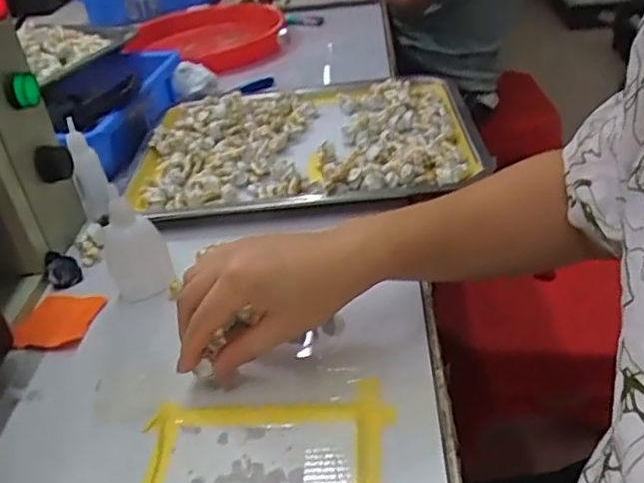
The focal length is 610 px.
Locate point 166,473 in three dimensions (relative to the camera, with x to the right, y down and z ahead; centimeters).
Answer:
(-8.8, 13.1, 34.6)

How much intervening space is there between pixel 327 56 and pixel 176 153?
0.465 m

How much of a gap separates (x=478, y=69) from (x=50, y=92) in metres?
0.843

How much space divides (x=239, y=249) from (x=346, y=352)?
4.21 inches

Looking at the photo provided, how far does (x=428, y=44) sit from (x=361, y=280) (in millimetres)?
978

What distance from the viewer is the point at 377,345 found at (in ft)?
1.381

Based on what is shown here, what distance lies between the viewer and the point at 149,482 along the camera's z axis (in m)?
0.342

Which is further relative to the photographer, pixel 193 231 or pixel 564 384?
pixel 564 384

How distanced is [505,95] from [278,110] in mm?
855

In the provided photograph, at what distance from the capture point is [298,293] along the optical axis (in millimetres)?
359

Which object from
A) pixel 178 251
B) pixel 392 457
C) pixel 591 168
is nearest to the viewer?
pixel 392 457

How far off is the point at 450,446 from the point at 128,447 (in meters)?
0.192

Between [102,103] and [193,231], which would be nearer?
[193,231]

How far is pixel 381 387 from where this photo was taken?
382 mm

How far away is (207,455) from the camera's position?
13.95 inches

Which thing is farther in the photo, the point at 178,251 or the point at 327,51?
the point at 327,51

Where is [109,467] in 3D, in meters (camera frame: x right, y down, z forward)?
(-0.125, 0.132, 0.359)

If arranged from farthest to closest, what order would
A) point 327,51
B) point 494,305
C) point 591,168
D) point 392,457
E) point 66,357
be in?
point 327,51 > point 494,305 > point 66,357 > point 591,168 > point 392,457

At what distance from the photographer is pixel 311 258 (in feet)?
1.193

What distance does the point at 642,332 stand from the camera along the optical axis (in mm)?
277

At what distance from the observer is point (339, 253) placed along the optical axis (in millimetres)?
370

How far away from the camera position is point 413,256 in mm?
392

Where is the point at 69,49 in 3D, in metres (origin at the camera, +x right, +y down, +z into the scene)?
(-0.321, -0.244, 0.779)
